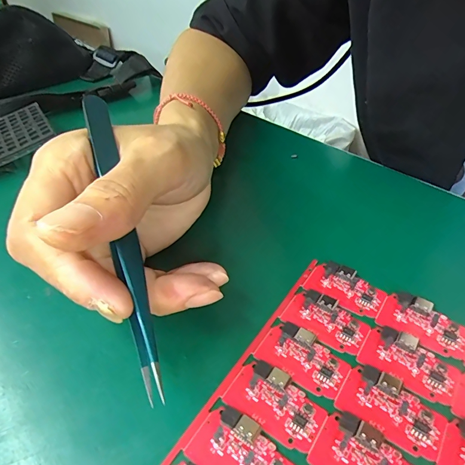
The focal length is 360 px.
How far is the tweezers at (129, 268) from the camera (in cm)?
13.9
